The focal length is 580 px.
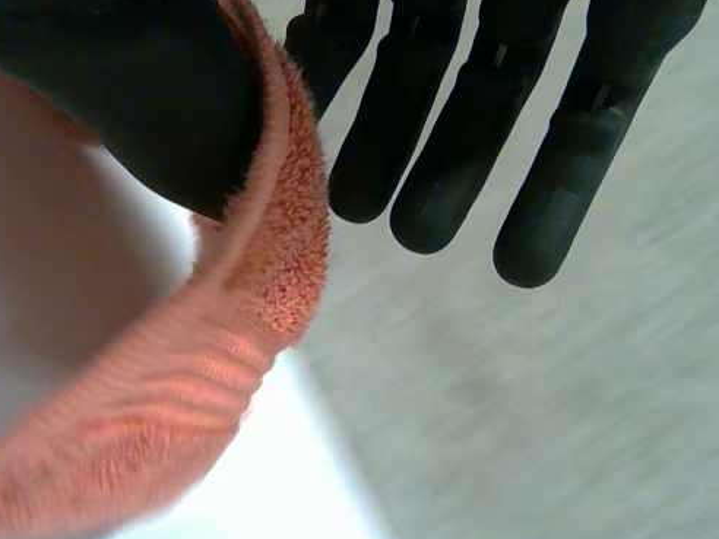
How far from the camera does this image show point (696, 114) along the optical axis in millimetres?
524

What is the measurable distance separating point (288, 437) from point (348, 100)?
340 mm

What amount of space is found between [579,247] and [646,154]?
0.105m

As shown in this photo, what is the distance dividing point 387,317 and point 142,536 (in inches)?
13.82

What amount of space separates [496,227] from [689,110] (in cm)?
20.1

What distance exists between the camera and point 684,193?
53.0cm

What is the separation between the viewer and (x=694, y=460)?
21.14 inches

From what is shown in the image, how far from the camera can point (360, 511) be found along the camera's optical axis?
554 mm

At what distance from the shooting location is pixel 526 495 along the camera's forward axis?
1.880ft

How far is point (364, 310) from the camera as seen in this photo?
1.978 ft

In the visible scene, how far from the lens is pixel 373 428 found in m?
0.606

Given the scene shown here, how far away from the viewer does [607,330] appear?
0.550 metres

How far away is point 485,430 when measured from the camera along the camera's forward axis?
0.580 meters

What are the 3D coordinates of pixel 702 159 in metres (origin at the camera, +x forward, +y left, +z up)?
(0.525, -0.312, 0.100)

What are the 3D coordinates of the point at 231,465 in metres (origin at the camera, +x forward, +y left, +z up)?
(0.390, 0.087, -0.133)

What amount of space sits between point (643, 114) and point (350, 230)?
0.300 meters

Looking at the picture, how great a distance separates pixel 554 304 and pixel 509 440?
14.3cm

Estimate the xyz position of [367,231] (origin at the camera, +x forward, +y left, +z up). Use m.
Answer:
(0.598, -0.008, 0.039)
